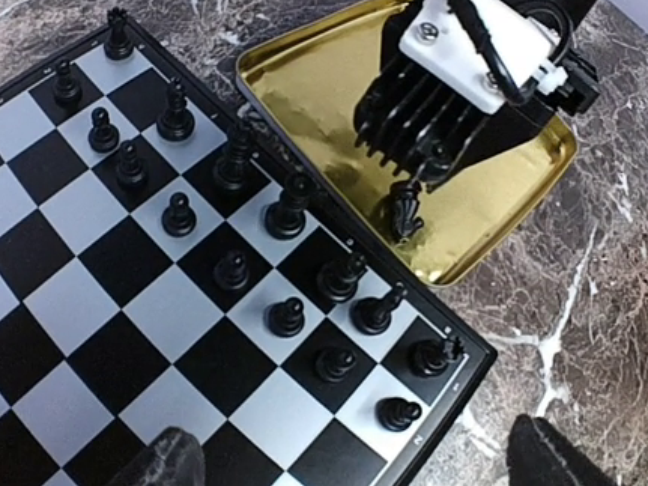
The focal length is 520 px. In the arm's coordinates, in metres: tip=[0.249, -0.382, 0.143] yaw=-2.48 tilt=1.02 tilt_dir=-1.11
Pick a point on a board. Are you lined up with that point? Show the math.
Board: pixel (51, 330)
Going straight down, the gripper lands at: (270, 462)
Gap right in the picture ~ -0.095 m
Gap up in the picture ~ 0.044 m
Picture right, in the arm's axes = (cos(yaw), sin(yaw)) = (cos(-2.48), sin(-2.48)) = (-0.789, -0.614)
Picture up, in the arm's axes = (-sin(yaw), cos(yaw)) = (0.614, -0.789)
Move = gap right * picture right + gap up * picture up = -0.095 * (-0.789, -0.614) + 0.044 * (0.614, -0.789) = (0.102, 0.024) m
Goal = tip + move = (0.249, -0.382) + (0.102, 0.024) = (0.351, -0.358) m
Distance to move = sqrt(0.102**2 + 0.024**2) = 0.105 m
Lined up (within 0.02 m)? 0.105 >= 0.02, so no
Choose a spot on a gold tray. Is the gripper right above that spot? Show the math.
Gold tray: pixel (308, 77)
Going straight down, the gripper lands at: (270, 462)
Gap right in the picture ~ 0.013 m
Gap up in the picture ~ 0.215 m
Picture right, in the arm's axes = (cos(yaw), sin(yaw)) = (cos(-2.48), sin(-2.48)) = (-0.789, -0.614)
Picture up, in the arm's axes = (-sin(yaw), cos(yaw)) = (0.614, -0.789)
Move = gap right * picture right + gap up * picture up = 0.013 * (-0.789, -0.614) + 0.215 * (0.614, -0.789) = (0.122, -0.178) m
Goal = tip + move = (0.249, -0.382) + (0.122, -0.178) = (0.371, -0.560) m
Distance to move = sqrt(0.122**2 + (-0.178)**2) = 0.216 m
Lined up (within 0.02 m)? 0.216 >= 0.02, so no
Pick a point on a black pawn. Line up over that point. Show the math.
Black pawn: pixel (175, 124)
Going straight down, the gripper lands at: (270, 462)
Gap right in the picture ~ -0.058 m
Gap up in the picture ~ 0.149 m
Picture right, in the arm's axes = (cos(yaw), sin(yaw)) = (cos(-2.48), sin(-2.48)) = (-0.789, -0.614)
Picture up, in the arm's axes = (-sin(yaw), cos(yaw)) = (0.614, -0.789)
Move = gap right * picture right + gap up * picture up = -0.058 * (-0.789, -0.614) + 0.149 * (0.614, -0.789) = (0.137, -0.082) m
Goal = tip + move = (0.249, -0.382) + (0.137, -0.082) = (0.386, -0.464) m
Distance to move = sqrt(0.137**2 + (-0.082)**2) = 0.160 m
Lined up to begin with (within 0.02 m)? 0.160 >= 0.02, so no
